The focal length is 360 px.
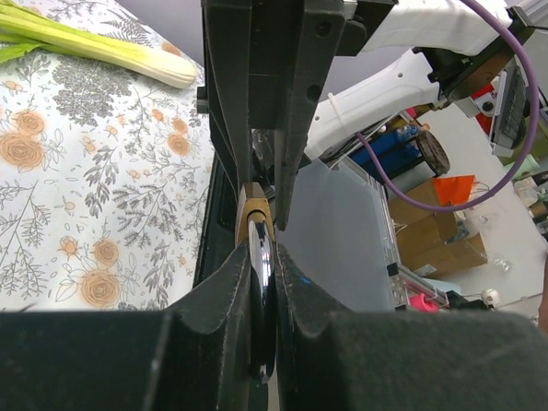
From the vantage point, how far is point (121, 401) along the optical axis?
29mm

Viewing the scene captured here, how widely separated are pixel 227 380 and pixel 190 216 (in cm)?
45.8

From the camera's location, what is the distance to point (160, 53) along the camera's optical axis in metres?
0.56

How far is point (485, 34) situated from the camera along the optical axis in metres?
0.38

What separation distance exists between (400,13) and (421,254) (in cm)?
205.2

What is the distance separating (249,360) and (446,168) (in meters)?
2.68

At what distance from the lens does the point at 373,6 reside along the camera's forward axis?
0.927ft

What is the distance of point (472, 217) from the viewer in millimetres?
2283

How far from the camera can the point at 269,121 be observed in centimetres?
23.2

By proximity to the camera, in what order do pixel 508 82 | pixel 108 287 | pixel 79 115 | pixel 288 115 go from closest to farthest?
1. pixel 288 115
2. pixel 108 287
3. pixel 79 115
4. pixel 508 82

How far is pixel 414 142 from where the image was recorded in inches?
99.25

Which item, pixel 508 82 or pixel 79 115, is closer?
pixel 79 115

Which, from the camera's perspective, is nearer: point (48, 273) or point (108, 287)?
point (48, 273)

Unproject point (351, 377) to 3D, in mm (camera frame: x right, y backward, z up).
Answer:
(7, -35, -17)

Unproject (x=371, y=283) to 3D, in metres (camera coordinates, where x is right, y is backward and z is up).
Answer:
(0.212, -0.789, -0.169)

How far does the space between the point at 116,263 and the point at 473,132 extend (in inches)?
112.04

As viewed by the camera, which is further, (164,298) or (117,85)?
(117,85)

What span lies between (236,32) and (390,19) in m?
0.20

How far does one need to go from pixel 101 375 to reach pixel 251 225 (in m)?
0.11

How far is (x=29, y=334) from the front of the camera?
0.105 ft

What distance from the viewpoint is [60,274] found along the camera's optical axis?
1.152 ft

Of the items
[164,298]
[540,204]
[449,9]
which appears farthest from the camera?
[540,204]

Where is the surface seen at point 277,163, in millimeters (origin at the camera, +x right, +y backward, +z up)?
(2, -216, 25)
